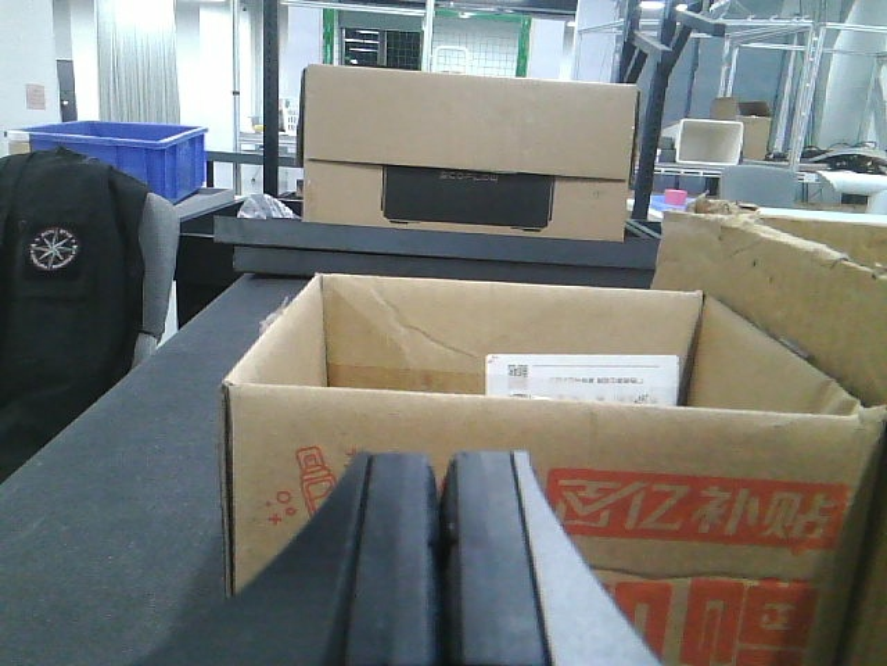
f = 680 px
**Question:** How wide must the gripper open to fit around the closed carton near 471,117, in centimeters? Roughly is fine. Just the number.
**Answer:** 21

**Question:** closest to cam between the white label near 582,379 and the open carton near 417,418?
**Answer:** open carton

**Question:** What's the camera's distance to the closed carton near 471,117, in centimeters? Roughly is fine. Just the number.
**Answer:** 95

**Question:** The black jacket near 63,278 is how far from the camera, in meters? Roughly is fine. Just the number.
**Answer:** 1.11

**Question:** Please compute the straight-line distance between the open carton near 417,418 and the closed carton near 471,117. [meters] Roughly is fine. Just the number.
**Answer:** 0.78

